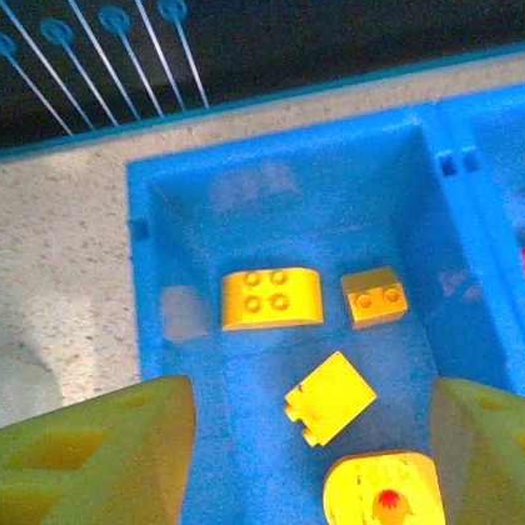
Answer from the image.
[request] Once the photo is flipped top to bottom, which side of the frame holds the small yellow brick at x=373, y=293, right or left? Return JSON.
[reply] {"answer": "right"}
[request] If the image is revealed gradually from the bottom up, which of the yellow lego at x=331, y=396 or the small yellow brick at x=373, y=293 appears last? Return JSON.
[reply] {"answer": "the small yellow brick"}
